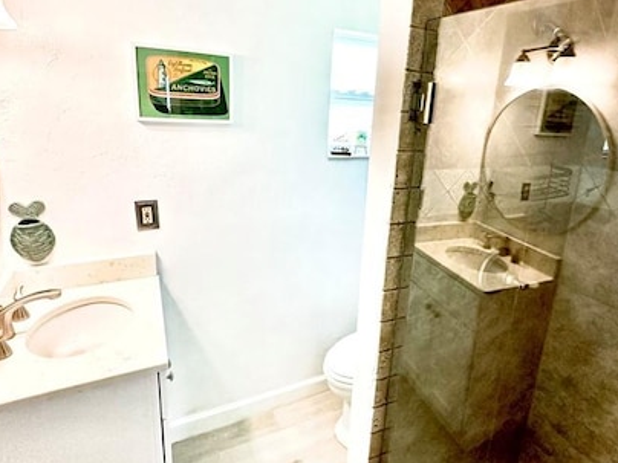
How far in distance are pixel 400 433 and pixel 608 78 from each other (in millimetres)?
1466

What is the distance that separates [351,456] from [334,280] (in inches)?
32.7

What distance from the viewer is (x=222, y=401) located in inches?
81.4

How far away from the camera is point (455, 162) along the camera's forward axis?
111 centimetres

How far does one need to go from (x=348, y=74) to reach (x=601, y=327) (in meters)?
1.53

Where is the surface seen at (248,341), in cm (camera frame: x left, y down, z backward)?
(28, 55, -200)

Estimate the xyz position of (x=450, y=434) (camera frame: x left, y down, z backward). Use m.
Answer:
(-0.59, 0.81, -1.49)

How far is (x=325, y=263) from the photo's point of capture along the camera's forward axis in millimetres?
2019

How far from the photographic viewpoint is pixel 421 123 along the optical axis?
97 cm

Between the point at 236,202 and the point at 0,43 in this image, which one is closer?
the point at 0,43

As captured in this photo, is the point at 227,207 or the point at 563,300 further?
the point at 227,207

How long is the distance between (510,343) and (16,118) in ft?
6.66

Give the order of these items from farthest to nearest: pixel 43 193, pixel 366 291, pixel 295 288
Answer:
pixel 295 288 → pixel 43 193 → pixel 366 291

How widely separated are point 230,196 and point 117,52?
2.26 feet

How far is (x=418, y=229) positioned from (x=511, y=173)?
0.49 meters

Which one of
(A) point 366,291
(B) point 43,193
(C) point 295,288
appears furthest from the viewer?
(C) point 295,288

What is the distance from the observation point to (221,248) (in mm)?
1793

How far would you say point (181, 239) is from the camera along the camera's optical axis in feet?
5.64

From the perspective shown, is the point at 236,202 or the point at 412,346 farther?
the point at 236,202

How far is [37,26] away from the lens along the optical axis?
1301 millimetres

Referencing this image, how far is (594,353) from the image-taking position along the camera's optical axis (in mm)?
1352

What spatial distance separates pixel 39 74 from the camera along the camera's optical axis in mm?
1349

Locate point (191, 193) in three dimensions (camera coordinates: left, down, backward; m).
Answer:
(0.49, -0.18, -1.67)
